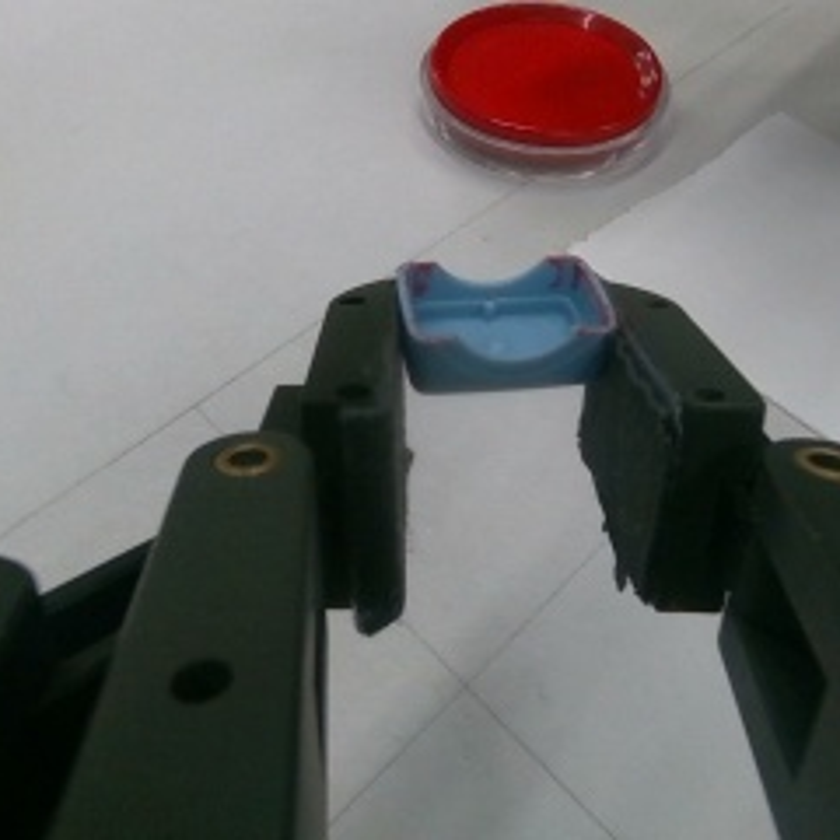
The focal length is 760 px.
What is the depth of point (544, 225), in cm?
22.3
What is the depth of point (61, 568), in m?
0.160
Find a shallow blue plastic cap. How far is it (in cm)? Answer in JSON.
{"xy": [505, 327], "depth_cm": 8.5}
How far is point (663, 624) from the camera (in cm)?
15.8
